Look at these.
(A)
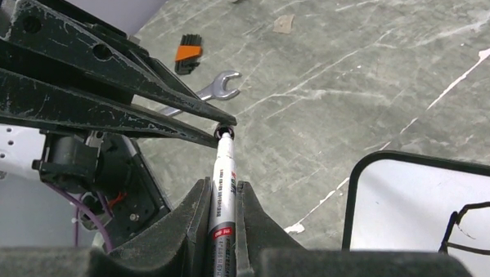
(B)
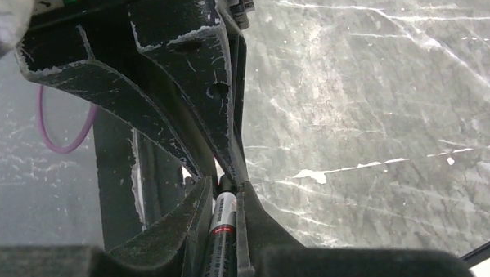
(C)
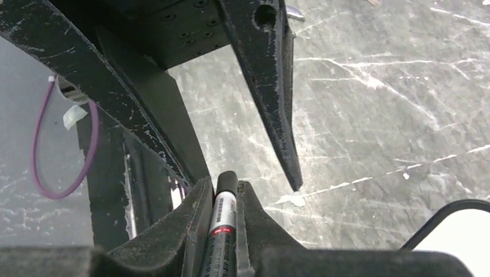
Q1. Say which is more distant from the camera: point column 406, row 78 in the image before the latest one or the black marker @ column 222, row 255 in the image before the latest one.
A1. Point column 406, row 78 in the image before the latest one.

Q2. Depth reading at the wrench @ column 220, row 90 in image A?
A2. 54.6 cm.

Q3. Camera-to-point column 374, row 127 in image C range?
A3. 43.2 cm.

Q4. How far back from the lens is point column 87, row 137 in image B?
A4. 43.0 cm.

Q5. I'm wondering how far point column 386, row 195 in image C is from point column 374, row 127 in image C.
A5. 8.3 cm.

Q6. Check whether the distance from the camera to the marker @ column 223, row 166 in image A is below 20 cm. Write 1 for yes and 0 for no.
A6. 1

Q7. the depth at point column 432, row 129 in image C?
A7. 42.2 cm.

